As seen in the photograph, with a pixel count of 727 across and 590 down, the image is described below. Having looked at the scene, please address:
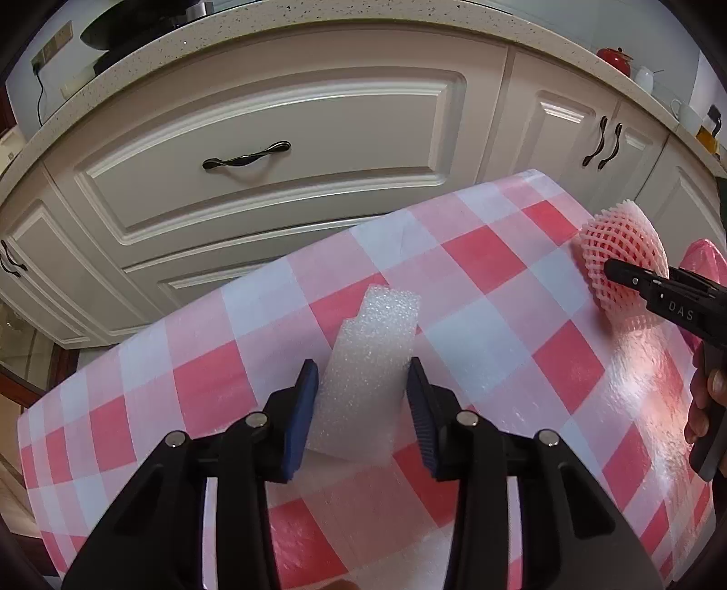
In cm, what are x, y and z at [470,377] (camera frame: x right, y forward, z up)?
(6.8, 16.2, -5.0)

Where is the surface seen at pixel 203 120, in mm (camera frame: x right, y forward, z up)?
(-206, 267, 231)

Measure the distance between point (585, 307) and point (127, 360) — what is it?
389mm

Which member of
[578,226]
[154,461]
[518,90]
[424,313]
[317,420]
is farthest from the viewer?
[518,90]

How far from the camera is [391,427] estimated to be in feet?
0.363

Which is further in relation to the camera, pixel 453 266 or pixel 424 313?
pixel 453 266

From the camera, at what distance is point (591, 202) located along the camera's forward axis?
0.503 metres

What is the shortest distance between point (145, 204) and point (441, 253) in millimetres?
458

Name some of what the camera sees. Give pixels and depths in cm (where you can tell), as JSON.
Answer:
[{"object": "white foam block", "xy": [368, 363], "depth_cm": 12.0}, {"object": "red-and-white checked tablecloth", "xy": [491, 290], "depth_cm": 19.5}, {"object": "net", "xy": [623, 255]}]

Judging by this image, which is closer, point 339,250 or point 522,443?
point 522,443

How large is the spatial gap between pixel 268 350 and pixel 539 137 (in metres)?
0.516

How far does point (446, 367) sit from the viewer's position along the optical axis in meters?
0.166

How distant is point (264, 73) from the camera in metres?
0.235

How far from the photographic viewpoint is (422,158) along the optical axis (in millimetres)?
387

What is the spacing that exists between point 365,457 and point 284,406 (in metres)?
0.045

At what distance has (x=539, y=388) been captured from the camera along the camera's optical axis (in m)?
0.154

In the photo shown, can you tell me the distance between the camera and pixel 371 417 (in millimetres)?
112

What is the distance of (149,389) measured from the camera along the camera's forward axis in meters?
0.156
